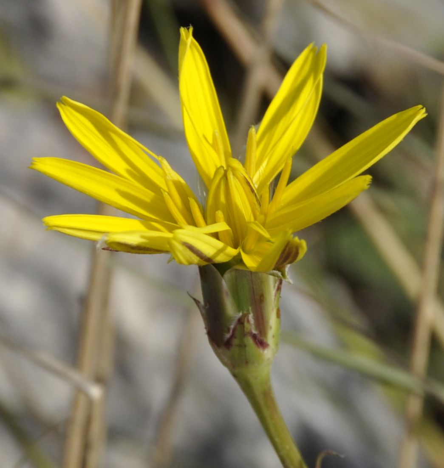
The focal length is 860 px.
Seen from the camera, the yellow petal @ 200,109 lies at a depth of 7.3 centimetres.
